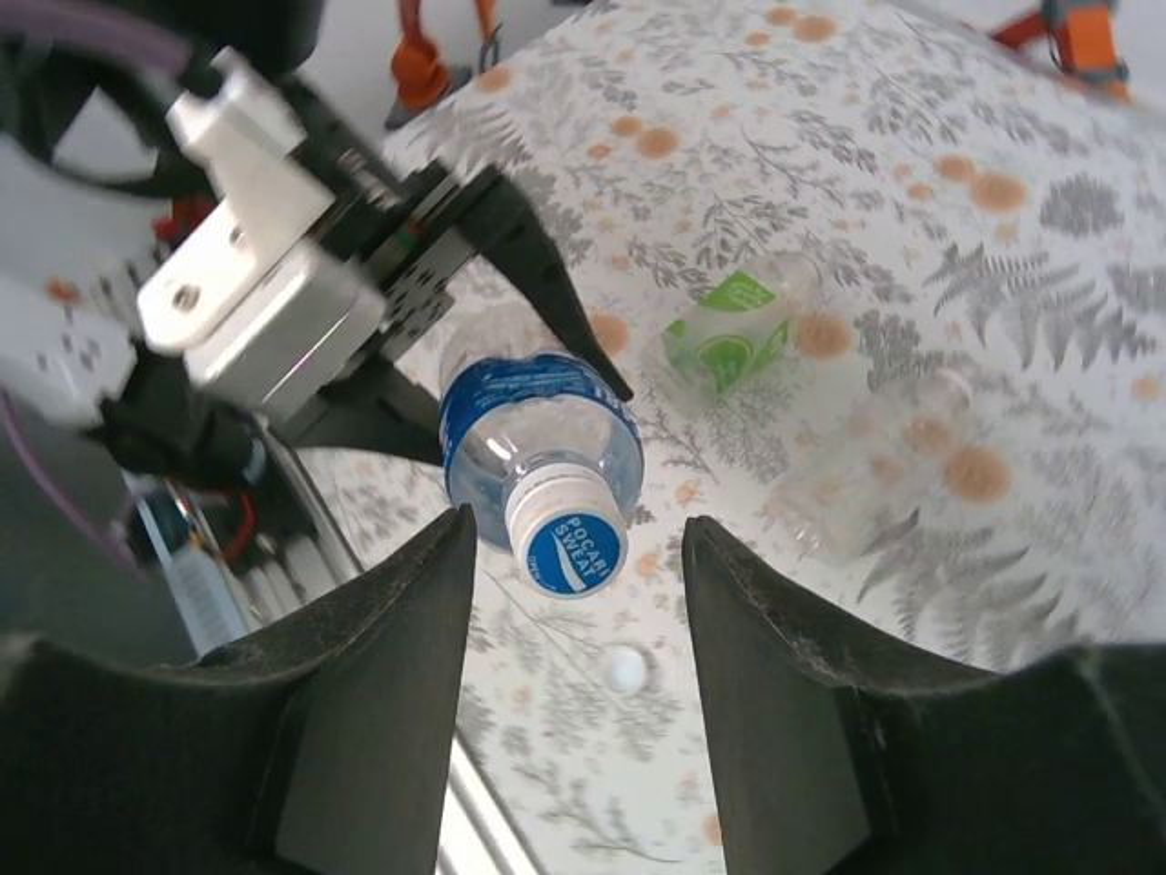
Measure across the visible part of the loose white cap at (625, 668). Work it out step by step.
Real size ≈ 2.9 cm
Opposite edges: (625, 646), (625, 693)
Size in pixels = 693 − 646 = 47 px
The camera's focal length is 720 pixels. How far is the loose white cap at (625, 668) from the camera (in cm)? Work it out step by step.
Distance = focal length × real size / size in pixels = 720 × 2.9 / 47 = 44.4 cm
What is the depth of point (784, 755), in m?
0.073
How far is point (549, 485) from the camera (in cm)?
18.5
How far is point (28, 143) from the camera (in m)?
0.223
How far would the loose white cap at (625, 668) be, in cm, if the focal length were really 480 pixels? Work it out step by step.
Distance = focal length × real size / size in pixels = 480 × 2.9 / 47 = 29.6 cm
